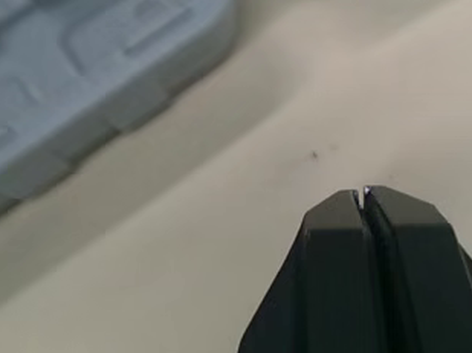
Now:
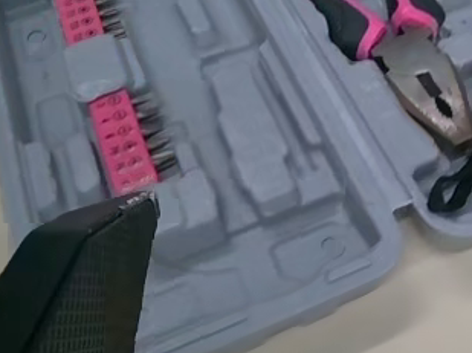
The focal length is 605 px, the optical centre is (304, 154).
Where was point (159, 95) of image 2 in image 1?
out of view
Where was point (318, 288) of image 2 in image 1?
[116, 65]
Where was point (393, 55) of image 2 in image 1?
out of view
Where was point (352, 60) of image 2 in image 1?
out of view
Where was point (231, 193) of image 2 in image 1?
out of view
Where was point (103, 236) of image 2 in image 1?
on the gripper
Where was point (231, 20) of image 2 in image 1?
out of view
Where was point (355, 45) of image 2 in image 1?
out of view
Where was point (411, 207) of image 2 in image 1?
out of view
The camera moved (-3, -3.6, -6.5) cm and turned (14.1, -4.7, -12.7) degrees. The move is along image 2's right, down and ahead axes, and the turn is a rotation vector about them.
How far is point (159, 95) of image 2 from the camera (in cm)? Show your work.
Match in image 1: out of view, so can't triangulate
Depth ≈ 24.2 cm
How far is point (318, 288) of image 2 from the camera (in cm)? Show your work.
Match in image 1: (116, 65)
Lens distortion: small
Corrected for the turn = (116, 65) rotated by (-14.1, 4.7, 12.7) degrees = (178, 181)
Disparity in x = 178 − 318 = -140 px
Pixels from centre = 178 − 304 = -126 px
Depth = (focal length × move right − pixels from centre × move ahead) / disparity = (605 × (-3) − (-126) × (-6.5)) / (-140) = (-1815 − 819) / (-140) = -2634 / (-140) = 18.8 cm
